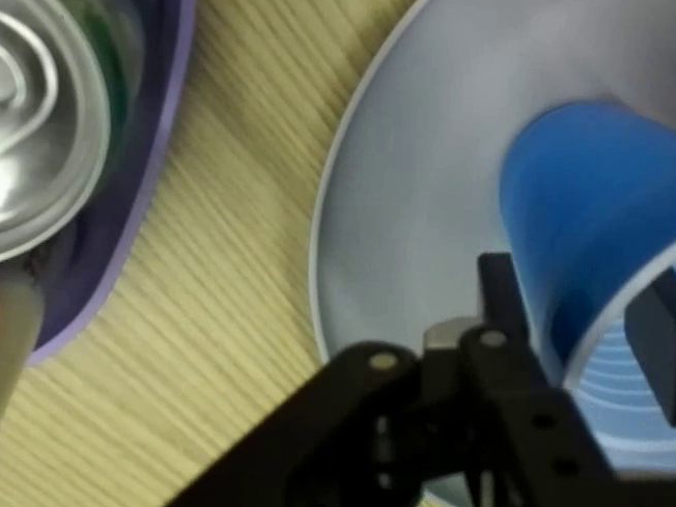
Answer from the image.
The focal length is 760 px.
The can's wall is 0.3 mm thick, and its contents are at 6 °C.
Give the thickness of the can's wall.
0.3 mm

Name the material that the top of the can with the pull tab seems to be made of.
shiny metal

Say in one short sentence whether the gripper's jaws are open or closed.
The gripper is open.

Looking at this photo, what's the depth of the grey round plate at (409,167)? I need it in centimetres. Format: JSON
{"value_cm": 24.0}

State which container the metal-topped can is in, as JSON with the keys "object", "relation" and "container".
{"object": "metal-topped can", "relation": "in", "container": "purple container"}

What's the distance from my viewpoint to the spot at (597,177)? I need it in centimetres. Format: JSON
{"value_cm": 17.3}

